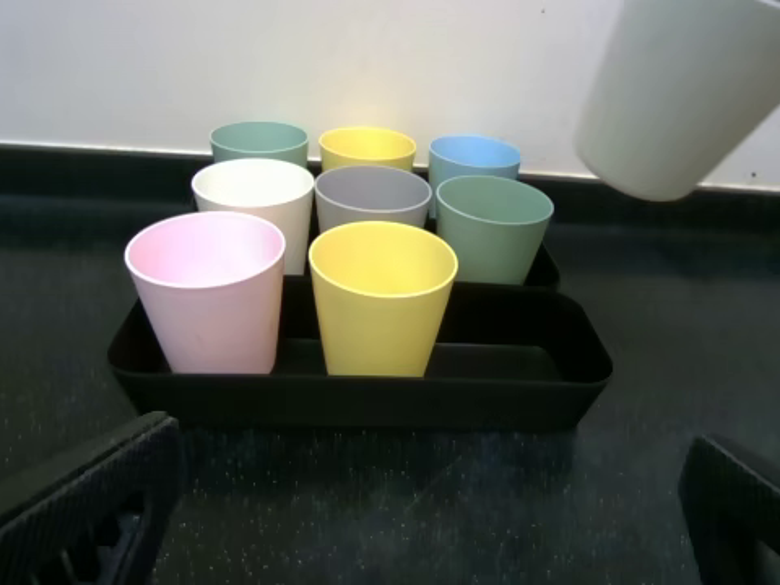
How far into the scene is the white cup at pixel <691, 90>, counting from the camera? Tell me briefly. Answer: Approximately 180 mm.
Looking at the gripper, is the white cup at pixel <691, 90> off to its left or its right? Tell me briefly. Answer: Hmm, right.
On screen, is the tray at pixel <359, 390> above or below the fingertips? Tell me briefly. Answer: In the image, the tray at pixel <359, 390> is above the fingertips.
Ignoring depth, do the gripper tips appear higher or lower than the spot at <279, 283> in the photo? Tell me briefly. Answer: In the photo, the gripper tips appear lower than the spot at <279, 283>.
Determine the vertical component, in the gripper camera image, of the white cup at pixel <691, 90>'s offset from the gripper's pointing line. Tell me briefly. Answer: Roughly 57 mm up.
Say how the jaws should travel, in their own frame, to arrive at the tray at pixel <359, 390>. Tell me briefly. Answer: Go 32 mm left, 87 mm down and 141 mm forward.
